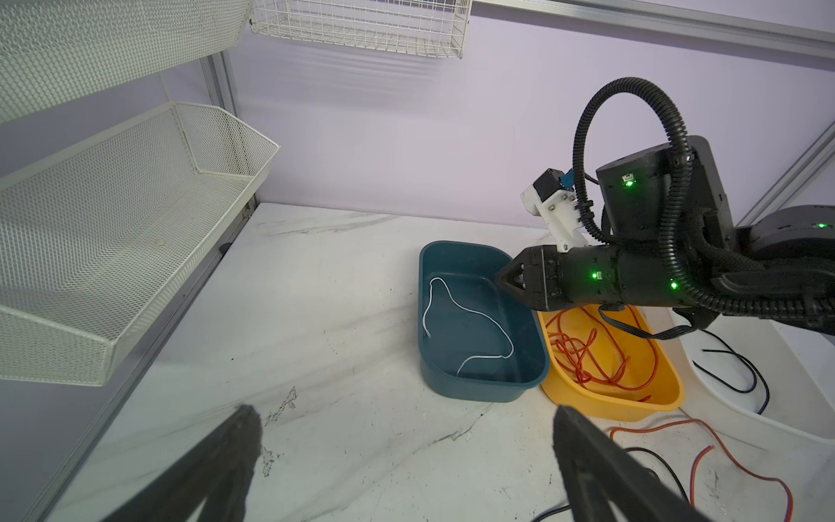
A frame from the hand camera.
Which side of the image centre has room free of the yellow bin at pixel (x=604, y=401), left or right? Left
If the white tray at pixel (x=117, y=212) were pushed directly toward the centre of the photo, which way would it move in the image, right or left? Right
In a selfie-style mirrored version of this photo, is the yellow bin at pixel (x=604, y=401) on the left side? Yes
